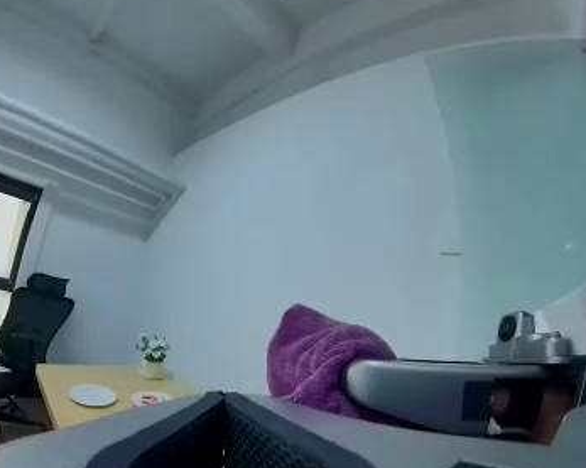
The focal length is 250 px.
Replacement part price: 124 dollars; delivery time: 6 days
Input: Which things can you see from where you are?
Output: I can see a table, plates, a flower pot, a black chair, a window, a purple cloth and a grey device with a small camera-like part on top.
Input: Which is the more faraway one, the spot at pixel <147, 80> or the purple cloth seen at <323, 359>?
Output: the spot at pixel <147, 80>
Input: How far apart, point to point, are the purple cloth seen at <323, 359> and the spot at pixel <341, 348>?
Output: about 1.3 cm
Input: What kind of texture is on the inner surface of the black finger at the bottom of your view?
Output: It has a fine, bumpy, grid-like texture.
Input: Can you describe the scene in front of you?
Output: I'm looking up across a room with pale walls and a white ceiling with beams. A wooden-topped table to the left holds plates and a small pot of white flowers, with a black office chair beside it. Closer to me, a grey gripper-like device is holding a purple cloth.
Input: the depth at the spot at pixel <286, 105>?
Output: about 180.3 cm
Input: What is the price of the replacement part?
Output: 124 dollars
